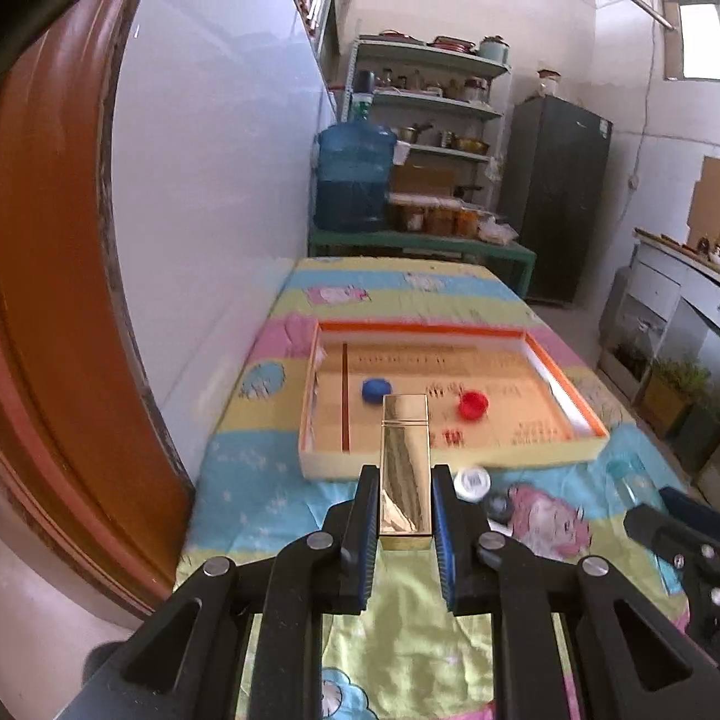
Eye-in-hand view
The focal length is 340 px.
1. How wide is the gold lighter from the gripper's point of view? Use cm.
Close to 1.8 cm.
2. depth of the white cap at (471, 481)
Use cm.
It's 27.3 cm away.
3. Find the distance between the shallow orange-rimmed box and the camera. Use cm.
It's roughly 36.3 cm from the lens.
